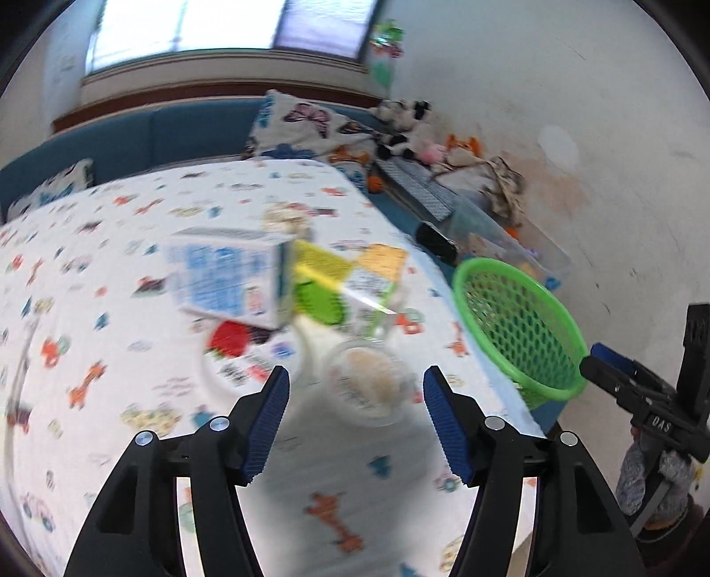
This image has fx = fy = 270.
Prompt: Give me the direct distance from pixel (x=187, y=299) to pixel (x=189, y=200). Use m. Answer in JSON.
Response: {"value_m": 0.230}

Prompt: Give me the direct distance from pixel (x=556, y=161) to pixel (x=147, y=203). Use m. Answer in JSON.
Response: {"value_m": 1.197}

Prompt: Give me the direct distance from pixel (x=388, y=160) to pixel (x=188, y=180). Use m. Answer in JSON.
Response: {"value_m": 1.075}

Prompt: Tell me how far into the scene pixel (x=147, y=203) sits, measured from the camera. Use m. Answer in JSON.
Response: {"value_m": 0.312}

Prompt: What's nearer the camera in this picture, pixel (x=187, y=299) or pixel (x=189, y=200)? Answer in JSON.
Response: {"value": "pixel (x=187, y=299)"}

